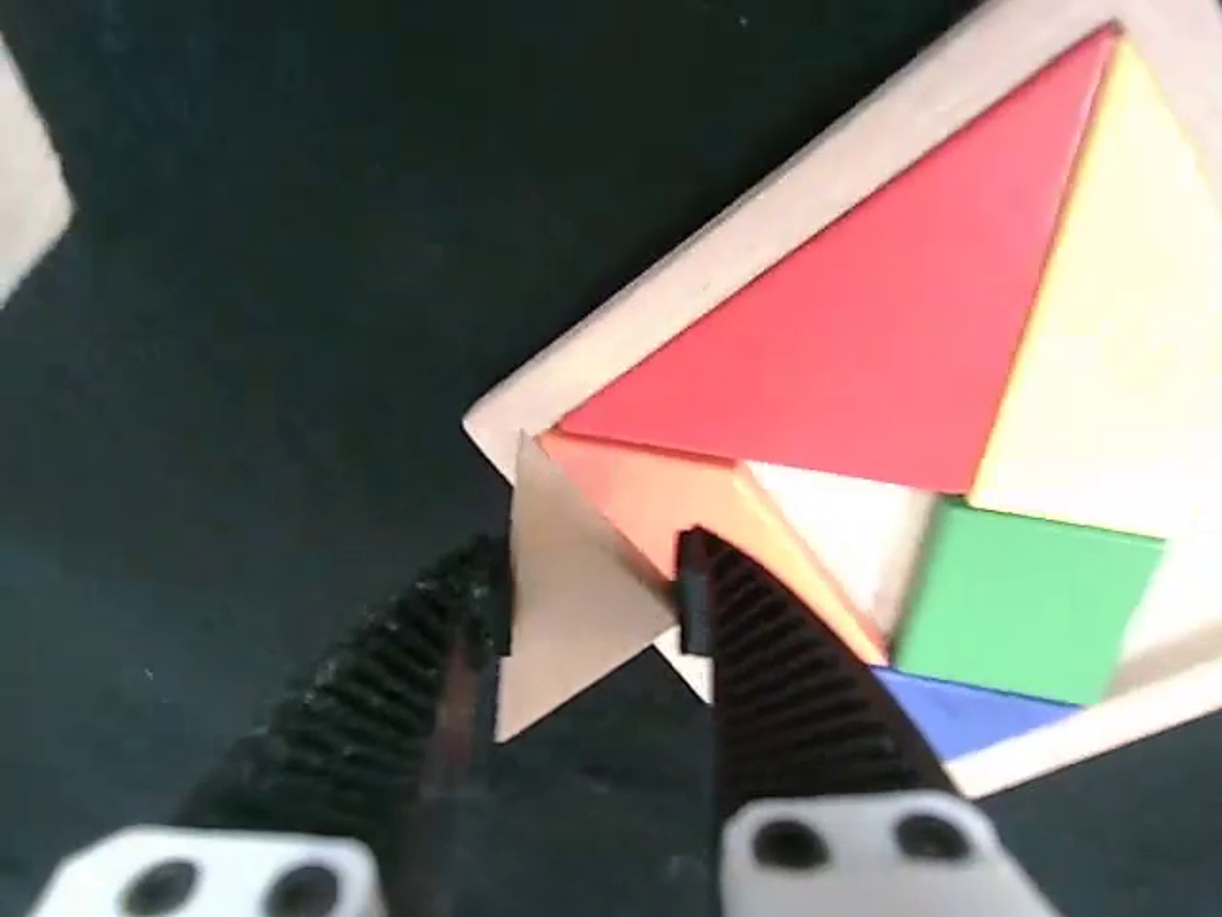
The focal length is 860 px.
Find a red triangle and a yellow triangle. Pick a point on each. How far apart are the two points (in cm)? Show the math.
Red triangle: pixel (860, 335), depth ≈ 13.9 cm
Yellow triangle: pixel (1129, 365), depth ≈ 13.5 cm
Gap in the image plane ≈ 4.1 cm
Depth gap = 13.9 − 13.5 = 0.4 cm
Straight-line distance = √(gap in the image plane² + depth gap²) = √(4.1² + 0.4²) = 4.1 cm
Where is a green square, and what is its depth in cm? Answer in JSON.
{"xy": [1032, 602], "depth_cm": 15.3}
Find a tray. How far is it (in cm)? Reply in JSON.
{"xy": [764, 201], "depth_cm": 13.2}
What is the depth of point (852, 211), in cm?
13.1
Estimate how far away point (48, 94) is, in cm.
14.5
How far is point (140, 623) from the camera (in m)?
0.199
